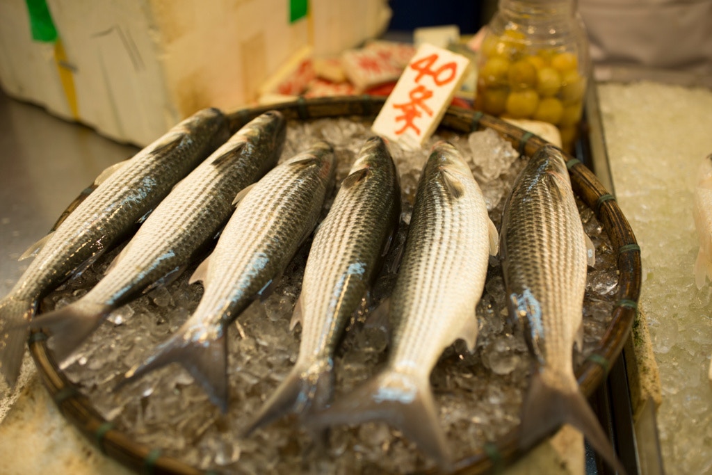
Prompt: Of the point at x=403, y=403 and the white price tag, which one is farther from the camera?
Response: The white price tag, by depth.

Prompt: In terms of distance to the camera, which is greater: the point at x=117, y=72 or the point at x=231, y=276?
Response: The point at x=117, y=72.

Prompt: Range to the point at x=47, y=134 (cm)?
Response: 105.4 centimeters or so.

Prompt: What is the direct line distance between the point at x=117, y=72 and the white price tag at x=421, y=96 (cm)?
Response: Straight line: 37.4 centimeters.

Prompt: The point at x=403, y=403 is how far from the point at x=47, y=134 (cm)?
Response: Just about 75.2 centimeters.

